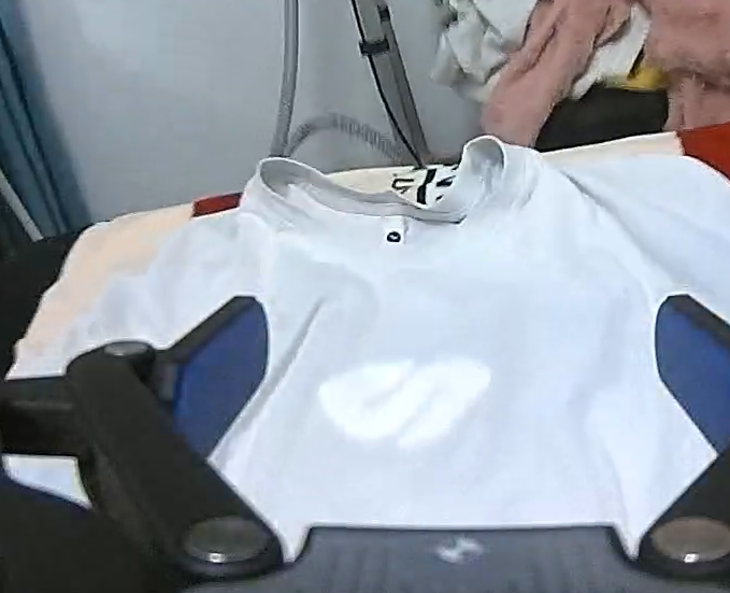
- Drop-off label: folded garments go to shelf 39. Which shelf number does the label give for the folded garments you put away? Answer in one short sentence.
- The label says folded garments go to shelf 39.
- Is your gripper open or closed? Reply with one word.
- Open
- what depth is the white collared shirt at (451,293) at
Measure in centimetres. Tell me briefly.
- 51.8 cm, roughly.
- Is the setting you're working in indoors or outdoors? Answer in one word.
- Indoors
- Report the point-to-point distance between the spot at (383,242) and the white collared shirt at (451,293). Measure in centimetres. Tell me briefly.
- Just about 8.3 cm.
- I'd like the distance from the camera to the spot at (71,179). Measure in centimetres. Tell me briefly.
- It's 199.8 cm away.
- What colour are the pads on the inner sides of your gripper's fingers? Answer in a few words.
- Dark blue
